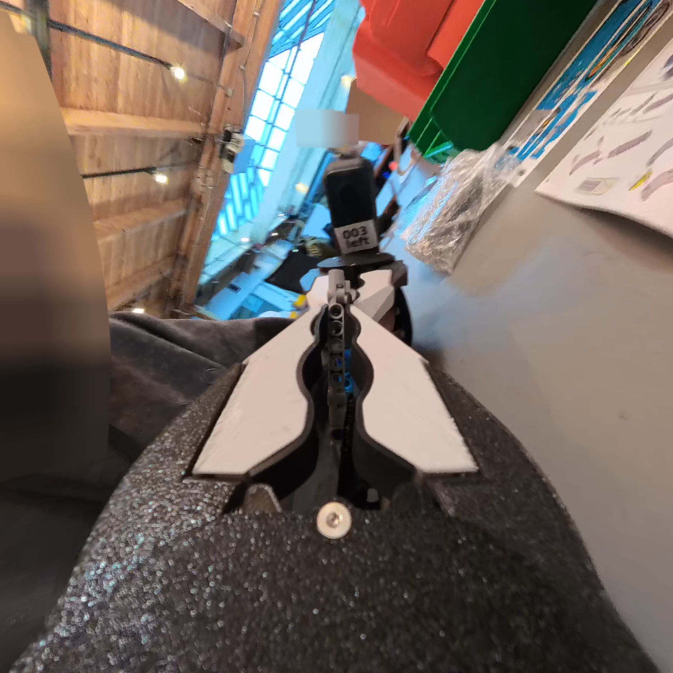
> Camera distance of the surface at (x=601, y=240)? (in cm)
The depth is 16.7 centimeters.
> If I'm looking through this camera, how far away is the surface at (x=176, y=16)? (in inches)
It's 125.9 inches away.
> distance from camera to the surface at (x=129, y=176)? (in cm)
Its depth is about 372.8 centimeters.
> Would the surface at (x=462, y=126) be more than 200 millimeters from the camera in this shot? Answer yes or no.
yes
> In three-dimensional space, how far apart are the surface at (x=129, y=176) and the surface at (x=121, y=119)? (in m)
Roughly 0.767 meters in a straight line.
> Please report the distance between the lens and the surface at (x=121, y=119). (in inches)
About 122.5 inches.
